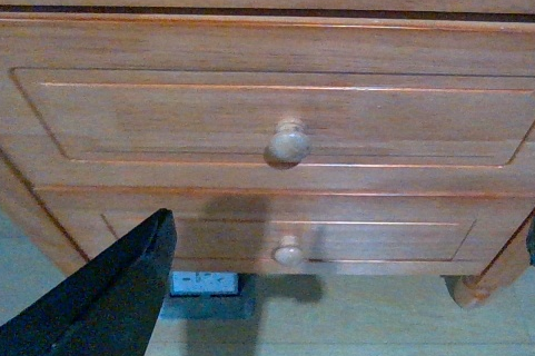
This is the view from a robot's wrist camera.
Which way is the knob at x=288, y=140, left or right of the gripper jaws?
Hmm, left.
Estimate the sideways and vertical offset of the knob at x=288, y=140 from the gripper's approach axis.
It's 2.1 centimetres to the left and 5.4 centimetres down.
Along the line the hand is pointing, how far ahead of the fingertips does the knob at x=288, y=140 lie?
13.1 centimetres or so.
